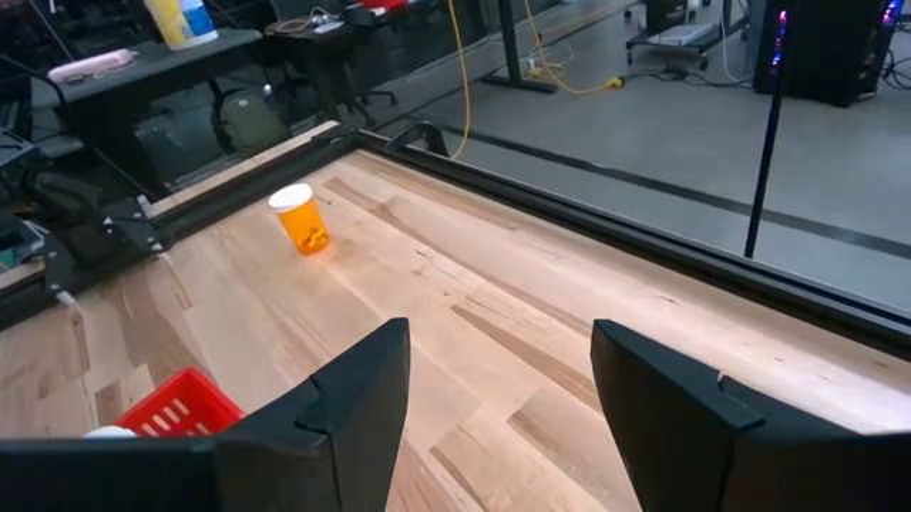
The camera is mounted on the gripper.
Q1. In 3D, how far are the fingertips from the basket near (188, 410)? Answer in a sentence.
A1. It's 11.7 inches.

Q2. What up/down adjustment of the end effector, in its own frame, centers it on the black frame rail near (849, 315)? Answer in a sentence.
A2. It's 3.1 inches down.

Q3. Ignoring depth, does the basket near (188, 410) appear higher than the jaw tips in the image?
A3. No.

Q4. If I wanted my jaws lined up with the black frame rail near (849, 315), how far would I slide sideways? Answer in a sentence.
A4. That's 9.0 inches to the right.

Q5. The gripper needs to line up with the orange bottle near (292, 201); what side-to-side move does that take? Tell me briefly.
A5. Approximately 7.4 inches to the left.

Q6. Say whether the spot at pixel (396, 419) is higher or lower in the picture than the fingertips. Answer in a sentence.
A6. The spot at pixel (396, 419) is lower in the picture.

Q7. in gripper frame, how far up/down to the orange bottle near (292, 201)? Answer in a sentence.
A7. Move the gripper 2.3 inches down.

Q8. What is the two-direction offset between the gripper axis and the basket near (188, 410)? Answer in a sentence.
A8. Move 7.9 inches to the left and 6.0 inches down.

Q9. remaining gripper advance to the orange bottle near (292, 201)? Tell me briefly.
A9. About 14.6 inches.

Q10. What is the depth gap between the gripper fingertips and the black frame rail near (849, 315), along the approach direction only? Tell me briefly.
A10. Something like 6.2 inches.

